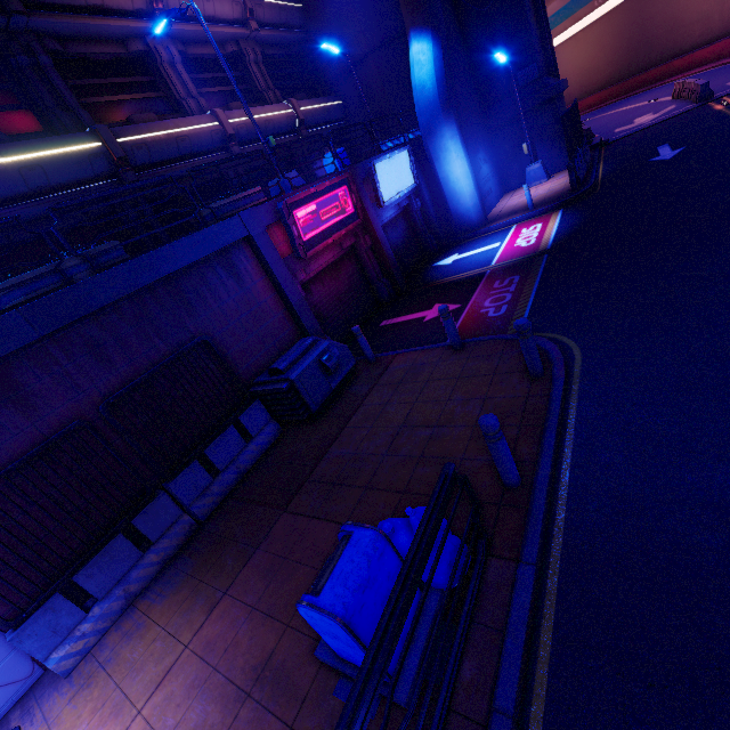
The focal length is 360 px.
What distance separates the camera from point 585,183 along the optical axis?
15.3 meters

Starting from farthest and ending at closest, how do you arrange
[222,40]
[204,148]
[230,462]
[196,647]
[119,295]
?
[222,40]
[204,148]
[230,462]
[119,295]
[196,647]

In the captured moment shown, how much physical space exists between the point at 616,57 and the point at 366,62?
3483 cm

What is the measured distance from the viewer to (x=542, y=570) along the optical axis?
12.5 ft

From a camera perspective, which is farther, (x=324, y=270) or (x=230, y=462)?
(x=324, y=270)

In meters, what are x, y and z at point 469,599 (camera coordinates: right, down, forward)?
(1.04, 2.33, 3.63)

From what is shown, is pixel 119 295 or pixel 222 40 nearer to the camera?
pixel 119 295

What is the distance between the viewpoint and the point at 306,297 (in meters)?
11.5

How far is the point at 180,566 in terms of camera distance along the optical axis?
6.19 meters

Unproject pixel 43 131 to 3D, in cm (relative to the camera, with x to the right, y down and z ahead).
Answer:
(-986, -716, 1121)

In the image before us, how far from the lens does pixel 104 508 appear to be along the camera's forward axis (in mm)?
6344

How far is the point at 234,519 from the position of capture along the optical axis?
662 cm

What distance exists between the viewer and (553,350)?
6.57 m

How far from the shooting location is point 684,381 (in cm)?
500

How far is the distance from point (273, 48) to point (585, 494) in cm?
2457

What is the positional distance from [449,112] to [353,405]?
1408 centimetres

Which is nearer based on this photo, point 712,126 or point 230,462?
point 230,462

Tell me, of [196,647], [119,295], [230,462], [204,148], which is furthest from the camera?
[204,148]

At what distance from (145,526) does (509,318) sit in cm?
858

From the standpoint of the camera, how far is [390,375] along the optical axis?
8594 mm

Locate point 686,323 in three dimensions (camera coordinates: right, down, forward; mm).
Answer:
(5220, -677, 5934)

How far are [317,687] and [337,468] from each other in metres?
3.19

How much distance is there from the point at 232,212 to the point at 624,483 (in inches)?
382
